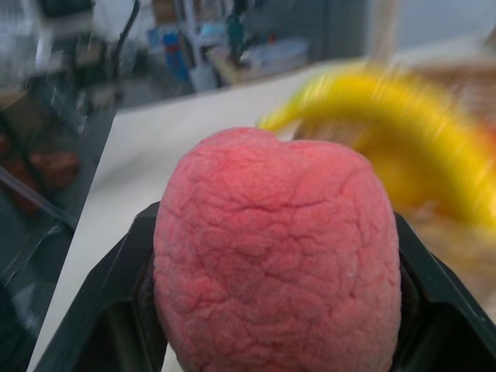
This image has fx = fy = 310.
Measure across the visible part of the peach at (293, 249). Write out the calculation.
True size ≈ 4.9 cm
Edge pixels: (154, 249), (398, 249)
Size in pixels = 398 − 154 = 244 px
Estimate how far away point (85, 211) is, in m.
0.34
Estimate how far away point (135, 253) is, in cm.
6.5
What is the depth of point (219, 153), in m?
0.06
